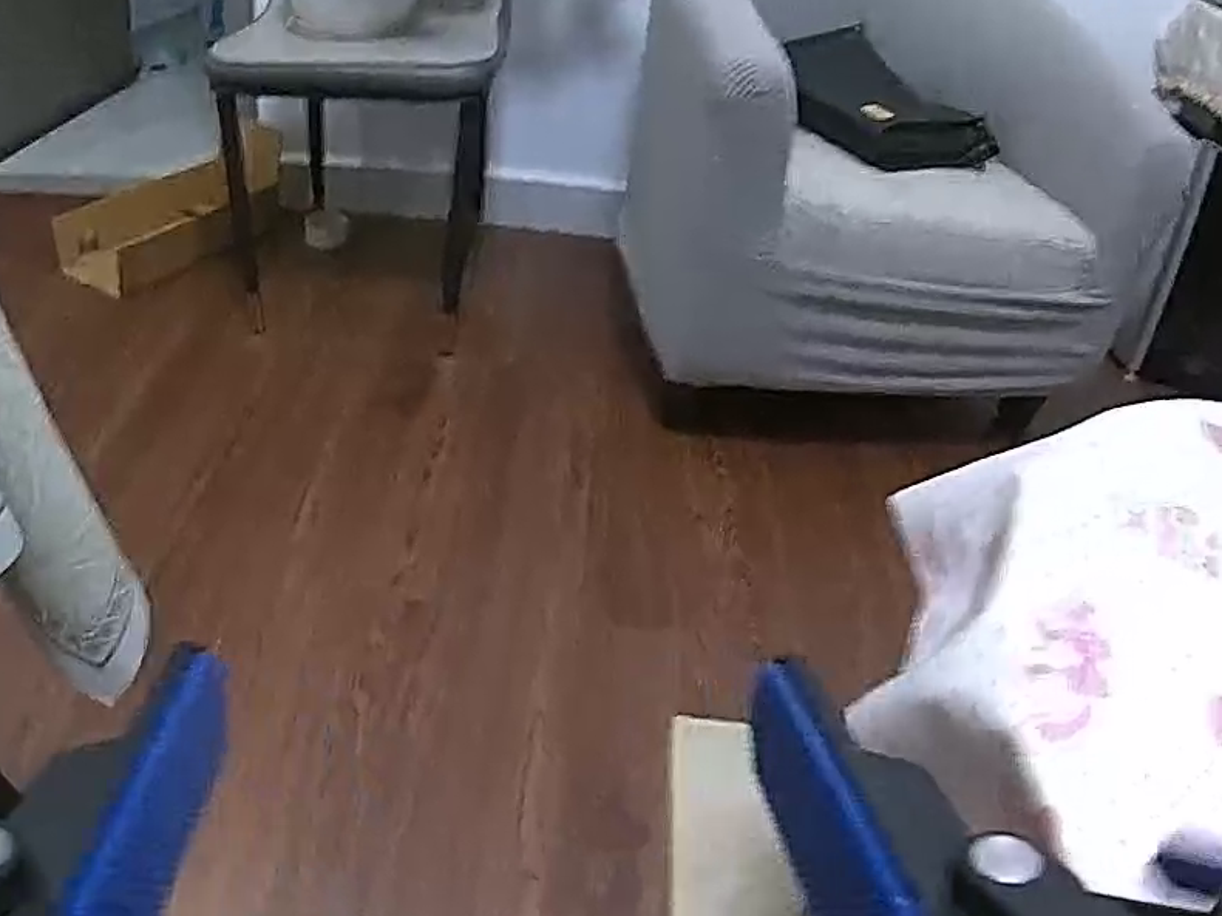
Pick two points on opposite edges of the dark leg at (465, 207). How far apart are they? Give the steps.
Actual size ≈ 31.7 cm
Edges: (455, 313), (477, 95)
Apparent size = √((477 − 455)² + (313 − 95)²) = 219 px
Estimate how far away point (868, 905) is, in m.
0.080
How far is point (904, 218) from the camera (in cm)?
103.8
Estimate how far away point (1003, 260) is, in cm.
105.0
